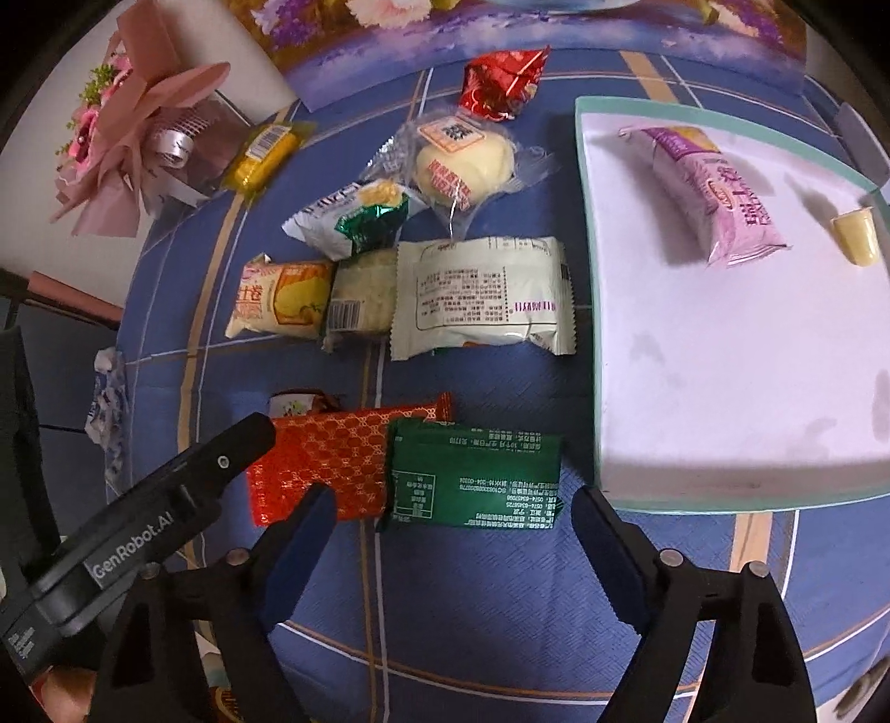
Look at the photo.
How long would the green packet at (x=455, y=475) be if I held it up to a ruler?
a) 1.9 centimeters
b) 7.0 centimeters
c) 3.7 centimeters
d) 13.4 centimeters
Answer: b
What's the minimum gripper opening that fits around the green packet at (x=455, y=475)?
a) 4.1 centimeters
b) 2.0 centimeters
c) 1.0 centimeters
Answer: a
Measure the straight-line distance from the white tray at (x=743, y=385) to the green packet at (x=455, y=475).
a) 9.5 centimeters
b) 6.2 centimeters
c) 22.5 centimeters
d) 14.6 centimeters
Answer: d
